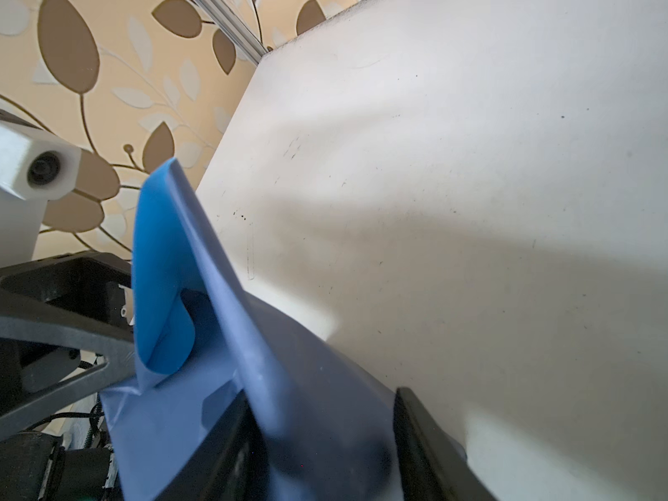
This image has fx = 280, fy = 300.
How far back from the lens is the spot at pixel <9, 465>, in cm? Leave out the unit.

29.8

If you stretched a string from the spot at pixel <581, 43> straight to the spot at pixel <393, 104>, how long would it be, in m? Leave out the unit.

0.152

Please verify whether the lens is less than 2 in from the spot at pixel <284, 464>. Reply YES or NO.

NO.

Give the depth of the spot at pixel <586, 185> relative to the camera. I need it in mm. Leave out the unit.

170

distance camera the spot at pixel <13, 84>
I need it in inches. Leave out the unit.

17.5

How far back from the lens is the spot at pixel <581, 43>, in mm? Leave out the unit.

204

